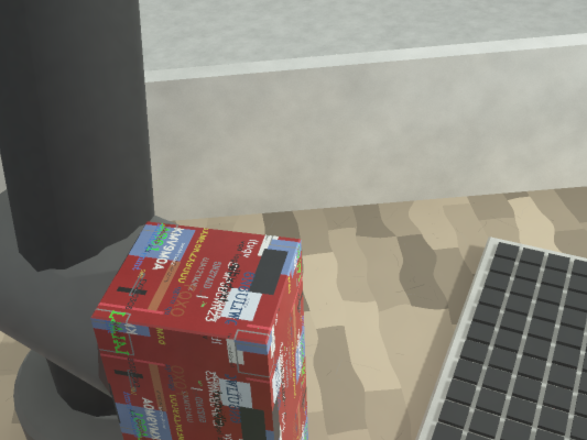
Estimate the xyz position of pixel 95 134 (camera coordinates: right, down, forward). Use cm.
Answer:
(-9.8, -4.2, 36.8)

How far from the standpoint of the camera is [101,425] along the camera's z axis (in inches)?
18.52

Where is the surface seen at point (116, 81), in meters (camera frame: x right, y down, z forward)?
(-0.086, -0.067, 0.363)

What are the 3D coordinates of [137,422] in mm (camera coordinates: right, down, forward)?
(-75, 97, 361)

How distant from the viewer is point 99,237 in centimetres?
39.8

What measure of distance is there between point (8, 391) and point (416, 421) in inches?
11.32

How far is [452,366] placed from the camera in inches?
20.80

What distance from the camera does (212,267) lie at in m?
0.342

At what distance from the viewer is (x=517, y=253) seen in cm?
61.3

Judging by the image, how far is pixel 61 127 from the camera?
360mm

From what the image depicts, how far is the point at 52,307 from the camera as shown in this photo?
1.325 feet

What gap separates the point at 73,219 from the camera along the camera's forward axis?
1.273 ft

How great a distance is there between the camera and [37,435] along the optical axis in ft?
1.532
